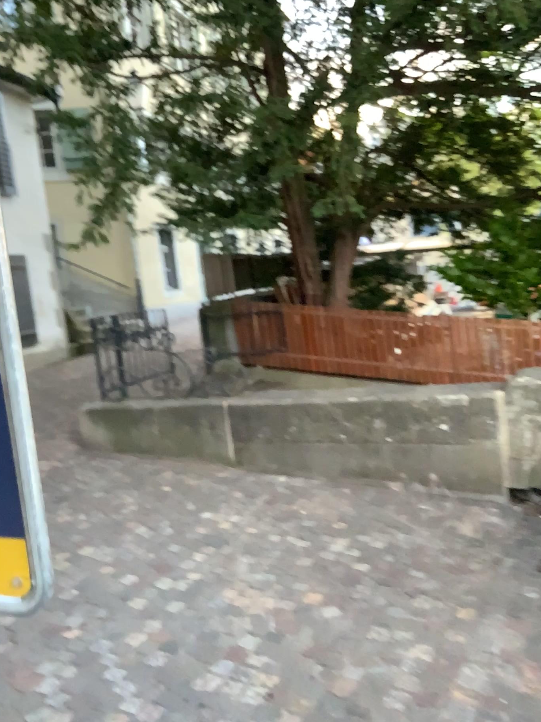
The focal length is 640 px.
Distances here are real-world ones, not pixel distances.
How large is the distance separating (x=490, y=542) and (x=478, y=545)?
0.28 feet

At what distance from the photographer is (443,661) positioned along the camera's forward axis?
99.8 inches

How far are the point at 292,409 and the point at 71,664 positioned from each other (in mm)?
2566

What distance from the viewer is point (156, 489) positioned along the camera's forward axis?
494 centimetres

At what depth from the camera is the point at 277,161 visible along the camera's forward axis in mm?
4645

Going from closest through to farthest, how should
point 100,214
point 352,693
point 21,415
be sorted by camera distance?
point 21,415 → point 352,693 → point 100,214

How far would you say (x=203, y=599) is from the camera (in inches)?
126

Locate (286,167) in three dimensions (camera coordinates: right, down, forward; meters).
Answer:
(0.12, -1.42, 4.63)

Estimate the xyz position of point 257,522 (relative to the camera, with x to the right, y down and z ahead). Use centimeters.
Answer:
(-9, 105, 419)

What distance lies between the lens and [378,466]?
15.2 feet

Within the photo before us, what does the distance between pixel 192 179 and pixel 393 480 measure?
8.80ft

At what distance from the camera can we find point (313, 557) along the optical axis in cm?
361

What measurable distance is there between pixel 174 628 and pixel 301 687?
0.76 meters

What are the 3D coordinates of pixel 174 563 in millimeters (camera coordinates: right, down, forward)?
(-547, 1153, 3646)

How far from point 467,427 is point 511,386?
1.32 feet

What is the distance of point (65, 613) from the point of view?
127 inches

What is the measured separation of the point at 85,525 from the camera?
4.32 meters

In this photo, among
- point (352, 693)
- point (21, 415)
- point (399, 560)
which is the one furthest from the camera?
point (399, 560)

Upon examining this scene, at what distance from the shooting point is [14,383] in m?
0.90

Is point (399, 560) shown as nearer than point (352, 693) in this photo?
No

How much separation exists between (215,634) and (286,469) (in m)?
2.19

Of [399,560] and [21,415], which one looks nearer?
[21,415]
